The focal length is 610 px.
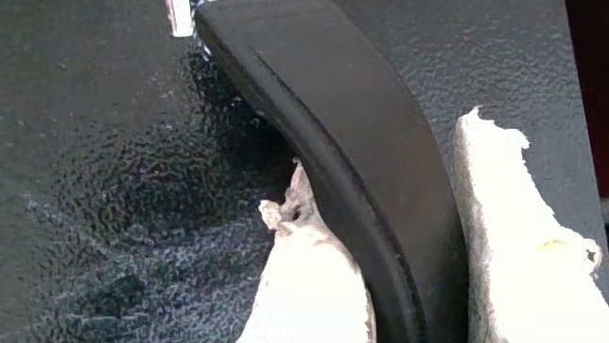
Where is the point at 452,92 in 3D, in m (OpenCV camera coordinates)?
(0.036, -0.019, 0.148)

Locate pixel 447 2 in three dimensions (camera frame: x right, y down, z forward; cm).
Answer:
(3.5, -4.1, 14.8)

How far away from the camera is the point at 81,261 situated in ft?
0.42

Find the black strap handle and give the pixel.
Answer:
(340, 139)

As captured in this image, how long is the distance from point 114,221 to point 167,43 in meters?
0.04

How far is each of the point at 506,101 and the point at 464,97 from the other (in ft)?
0.04

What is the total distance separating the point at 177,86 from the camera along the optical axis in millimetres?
134

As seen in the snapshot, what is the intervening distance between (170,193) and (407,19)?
6.8cm

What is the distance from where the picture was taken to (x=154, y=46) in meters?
0.13

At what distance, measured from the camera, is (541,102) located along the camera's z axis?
0.15 meters

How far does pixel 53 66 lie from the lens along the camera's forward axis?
0.13 metres

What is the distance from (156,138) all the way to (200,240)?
0.076 ft

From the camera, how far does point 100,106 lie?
0.429 ft

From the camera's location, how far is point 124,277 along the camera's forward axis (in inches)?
5.06

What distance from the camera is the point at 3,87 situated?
12.9 cm
